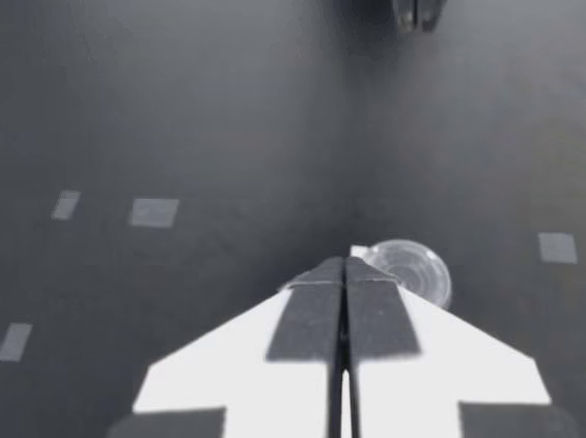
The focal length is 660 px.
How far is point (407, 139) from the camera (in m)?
0.400
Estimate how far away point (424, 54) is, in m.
0.443
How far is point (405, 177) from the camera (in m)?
0.384
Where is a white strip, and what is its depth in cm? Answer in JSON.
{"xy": [17, 336], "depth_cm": 31.6}
